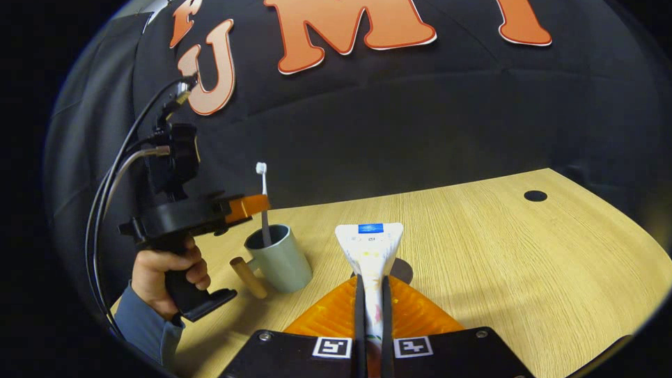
In this image, the depth of the toothpaste located at (370,248) is roughly 14.6 cm.
Seen from the camera, the wooden handle located at (248,278) lies at a depth of 25.1 cm.
From the viewpoint of this photo, the desk located at (513,286) is 17.7 cm away.
